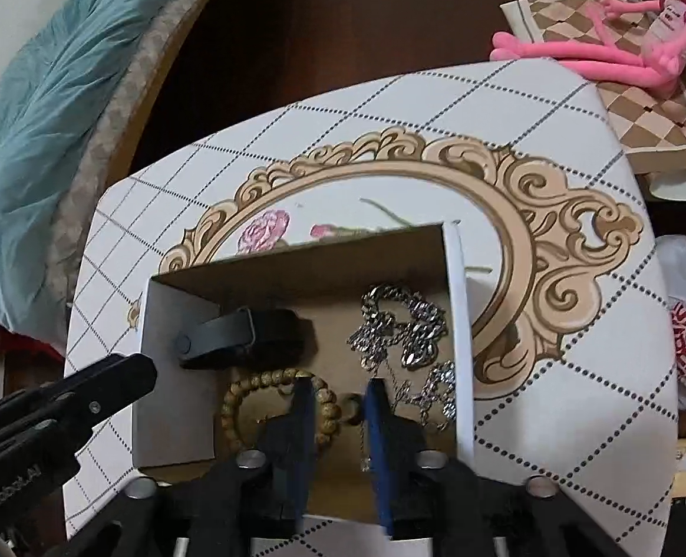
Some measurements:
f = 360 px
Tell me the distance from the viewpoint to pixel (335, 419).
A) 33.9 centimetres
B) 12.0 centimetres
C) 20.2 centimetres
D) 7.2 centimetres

C) 20.2 centimetres

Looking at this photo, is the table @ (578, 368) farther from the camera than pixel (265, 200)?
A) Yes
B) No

B) No

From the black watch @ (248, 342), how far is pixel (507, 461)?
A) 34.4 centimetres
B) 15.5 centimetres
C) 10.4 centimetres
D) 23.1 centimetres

B) 15.5 centimetres

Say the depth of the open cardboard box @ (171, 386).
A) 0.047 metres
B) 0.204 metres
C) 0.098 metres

B) 0.204 metres

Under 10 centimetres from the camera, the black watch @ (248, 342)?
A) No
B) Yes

A) No

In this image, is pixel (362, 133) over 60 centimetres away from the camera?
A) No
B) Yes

A) No

